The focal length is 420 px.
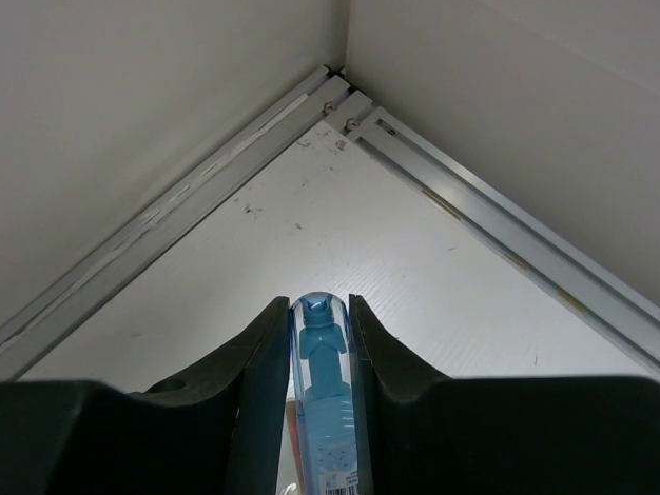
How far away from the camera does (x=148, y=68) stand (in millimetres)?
274

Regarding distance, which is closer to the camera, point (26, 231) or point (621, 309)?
point (26, 231)

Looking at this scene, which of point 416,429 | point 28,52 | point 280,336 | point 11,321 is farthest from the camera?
point 11,321

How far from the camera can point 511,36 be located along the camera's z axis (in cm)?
27.7

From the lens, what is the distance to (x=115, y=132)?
0.949 feet

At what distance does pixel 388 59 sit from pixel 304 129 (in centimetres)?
10.0

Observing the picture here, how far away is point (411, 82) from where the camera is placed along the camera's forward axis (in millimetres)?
379

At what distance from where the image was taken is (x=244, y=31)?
0.315 meters

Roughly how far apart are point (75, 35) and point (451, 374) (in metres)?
0.317

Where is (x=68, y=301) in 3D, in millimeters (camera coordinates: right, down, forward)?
(-209, 43, 331)

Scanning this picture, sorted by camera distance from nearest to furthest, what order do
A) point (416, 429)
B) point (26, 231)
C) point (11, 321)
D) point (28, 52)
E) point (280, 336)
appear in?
1. point (416, 429)
2. point (280, 336)
3. point (28, 52)
4. point (26, 231)
5. point (11, 321)

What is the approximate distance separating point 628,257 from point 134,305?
0.398 meters

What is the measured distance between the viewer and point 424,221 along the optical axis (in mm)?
352

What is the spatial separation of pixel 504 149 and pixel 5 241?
382mm

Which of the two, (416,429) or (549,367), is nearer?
(416,429)

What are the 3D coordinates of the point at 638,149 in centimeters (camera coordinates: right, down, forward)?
(20.3, -6.5, 26.9)

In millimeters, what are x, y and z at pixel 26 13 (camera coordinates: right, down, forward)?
(-145, -113, 201)

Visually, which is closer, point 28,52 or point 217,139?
point 28,52

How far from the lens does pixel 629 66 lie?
0.237 metres

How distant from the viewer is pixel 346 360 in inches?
5.59

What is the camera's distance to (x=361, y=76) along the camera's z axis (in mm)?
427

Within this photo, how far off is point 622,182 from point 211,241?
12.40 inches

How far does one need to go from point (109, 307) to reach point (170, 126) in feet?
0.486
